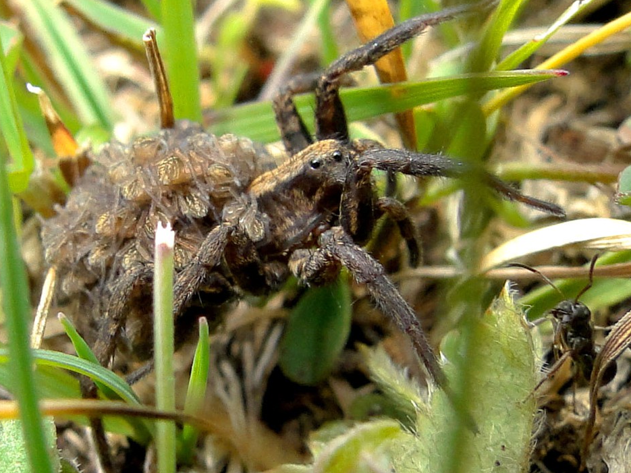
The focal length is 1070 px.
**Question:** Between pixel [561, 97] and the wolf spider at [242, 213], what's the distance?
**Answer:** 1.6 cm

**Question:** Range to the green grass blade at [368, 102]?
**Answer:** 4.4 cm

**Question:** So how far away from us is the wolf spider in this picture?
**Answer:** 4.4 cm

**Question:** Camera distance of the curled dry leaf at [576, 237]?
**Answer:** 3.8 cm

**Question:** how far is the green grass blade at [368, 102] from the curled dry leaf at [576, 237] in real life
**Answer:** 1.1 cm

